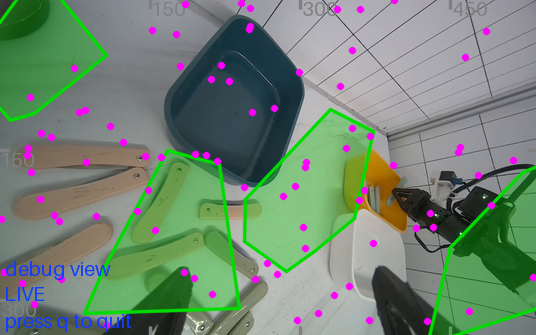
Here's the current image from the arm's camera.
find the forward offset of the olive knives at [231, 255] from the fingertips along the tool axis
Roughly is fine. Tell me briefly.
Estimated 124 mm.
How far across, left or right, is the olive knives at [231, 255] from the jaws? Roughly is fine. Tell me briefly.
From here, 65 mm to the left.
